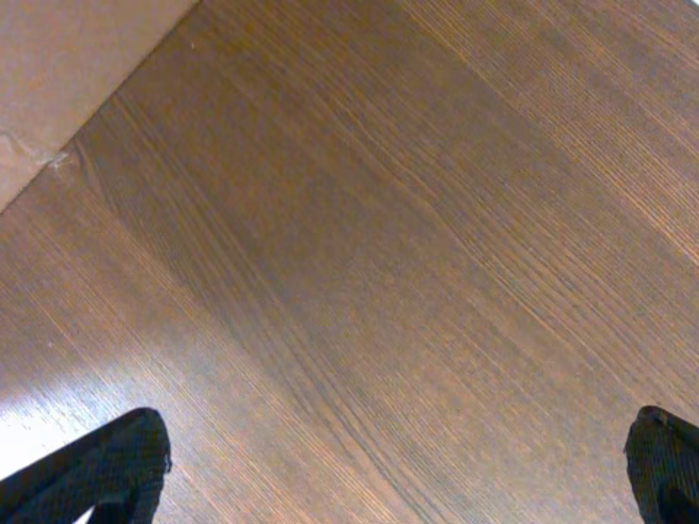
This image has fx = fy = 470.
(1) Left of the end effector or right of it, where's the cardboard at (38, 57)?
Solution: For the cardboard at (38, 57), it's left.
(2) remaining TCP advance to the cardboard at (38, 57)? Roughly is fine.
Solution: About 291 mm, forward only.
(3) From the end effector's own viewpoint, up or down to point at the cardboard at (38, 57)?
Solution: It's up.
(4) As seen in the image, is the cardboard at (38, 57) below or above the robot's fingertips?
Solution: In the image, the cardboard at (38, 57) is above the robot's fingertips.
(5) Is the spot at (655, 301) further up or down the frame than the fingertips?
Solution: In the frame, the spot at (655, 301) appears further up.
